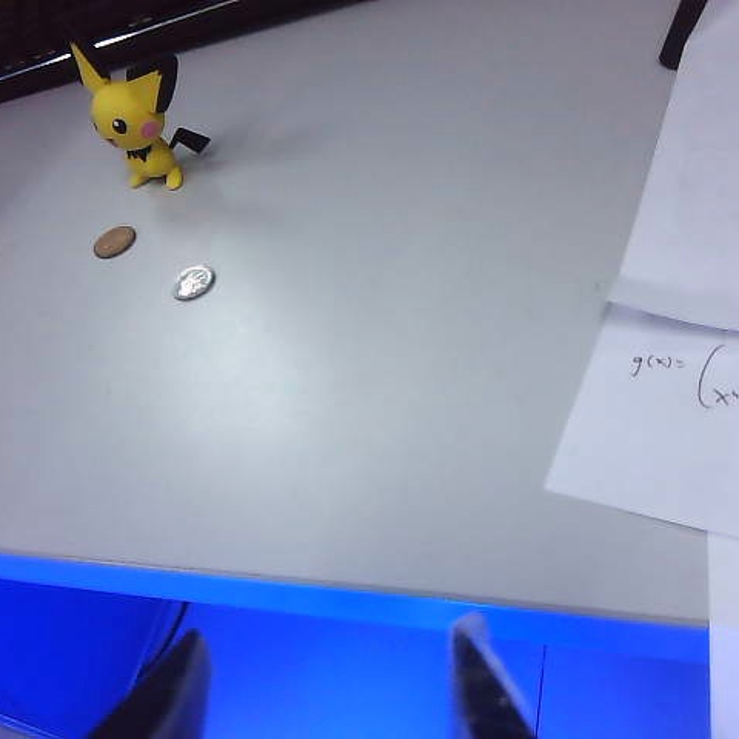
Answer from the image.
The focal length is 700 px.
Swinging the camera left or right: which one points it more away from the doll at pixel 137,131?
right
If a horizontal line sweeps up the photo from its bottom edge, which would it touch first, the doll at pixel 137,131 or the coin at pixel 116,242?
the coin
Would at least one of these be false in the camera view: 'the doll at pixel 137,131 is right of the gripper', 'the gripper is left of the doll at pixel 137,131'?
yes
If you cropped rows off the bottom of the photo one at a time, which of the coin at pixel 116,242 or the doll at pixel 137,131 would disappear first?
the coin
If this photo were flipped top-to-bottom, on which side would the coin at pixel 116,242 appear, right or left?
left
